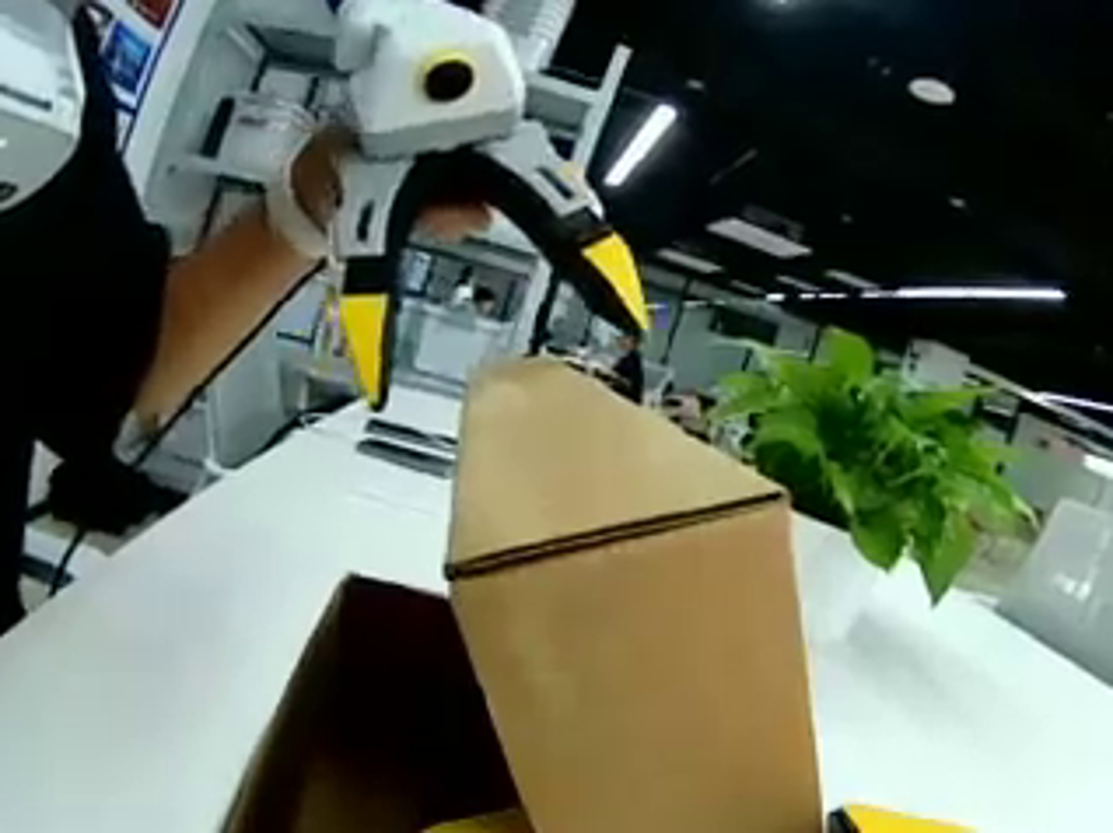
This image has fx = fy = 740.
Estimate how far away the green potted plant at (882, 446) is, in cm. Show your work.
Actual size: about 28.3 cm
Opposite edges: (790, 354), (978, 543)
Size in the image = sqrt((978 - 790)^2 + (543 - 354)^2) = 267 px
Depth = focal length * actual size / size in the image = 740 * 28.3 / 267 = 78.4 cm
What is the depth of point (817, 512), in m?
0.77
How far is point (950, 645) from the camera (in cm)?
93.1
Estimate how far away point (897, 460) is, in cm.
71.9
